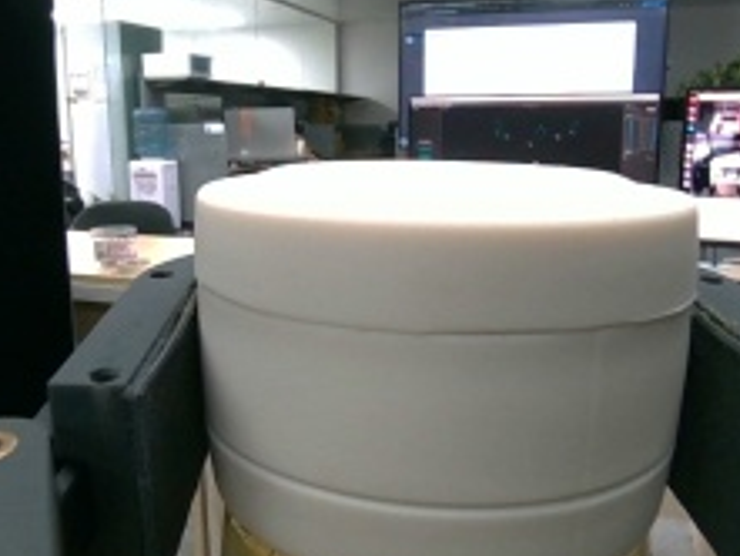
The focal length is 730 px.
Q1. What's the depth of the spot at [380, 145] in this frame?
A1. 6.35 m

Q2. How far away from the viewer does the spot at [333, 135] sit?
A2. 5.94 m

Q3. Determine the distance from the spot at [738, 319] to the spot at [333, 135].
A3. 5.98 m

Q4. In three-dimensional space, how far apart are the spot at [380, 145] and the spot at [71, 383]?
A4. 6.39 m

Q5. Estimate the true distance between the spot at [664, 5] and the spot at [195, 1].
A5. 2.98 m

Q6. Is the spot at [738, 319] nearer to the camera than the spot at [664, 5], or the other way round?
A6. the spot at [738, 319]

